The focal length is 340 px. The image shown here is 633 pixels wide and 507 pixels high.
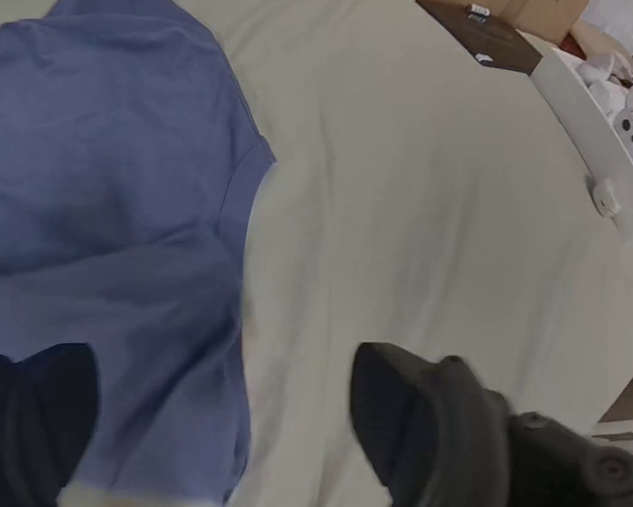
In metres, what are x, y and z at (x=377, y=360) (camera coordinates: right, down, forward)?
(0.020, 0.032, 0.101)

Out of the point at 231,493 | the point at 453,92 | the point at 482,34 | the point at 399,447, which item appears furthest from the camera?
the point at 482,34

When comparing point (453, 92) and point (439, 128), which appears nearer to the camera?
point (439, 128)

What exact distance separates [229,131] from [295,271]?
108 mm

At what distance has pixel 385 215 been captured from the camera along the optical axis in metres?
0.24

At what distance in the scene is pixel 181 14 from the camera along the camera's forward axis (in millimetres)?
245

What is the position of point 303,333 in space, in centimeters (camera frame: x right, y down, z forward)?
(-0.6, 4.5, 19.1)

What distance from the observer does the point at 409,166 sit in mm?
260

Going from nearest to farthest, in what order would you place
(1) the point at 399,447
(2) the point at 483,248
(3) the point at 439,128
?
1. (1) the point at 399,447
2. (2) the point at 483,248
3. (3) the point at 439,128

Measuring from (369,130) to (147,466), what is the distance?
0.888ft

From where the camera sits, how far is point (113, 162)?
185 mm

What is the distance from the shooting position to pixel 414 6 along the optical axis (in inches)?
15.75

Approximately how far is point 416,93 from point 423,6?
0.25 meters

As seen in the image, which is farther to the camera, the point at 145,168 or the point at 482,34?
the point at 482,34

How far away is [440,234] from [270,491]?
0.20 meters

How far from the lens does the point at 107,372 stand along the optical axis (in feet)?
0.46

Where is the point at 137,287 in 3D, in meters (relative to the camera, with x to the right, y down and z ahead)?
(-0.092, 0.020, 0.160)

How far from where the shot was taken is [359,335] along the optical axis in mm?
200

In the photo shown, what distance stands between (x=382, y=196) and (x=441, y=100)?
15.3 centimetres

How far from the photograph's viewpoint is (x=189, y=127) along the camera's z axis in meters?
0.21

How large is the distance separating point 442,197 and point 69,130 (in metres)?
0.29

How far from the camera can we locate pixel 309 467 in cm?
16.6

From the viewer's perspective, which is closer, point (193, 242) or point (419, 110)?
point (193, 242)
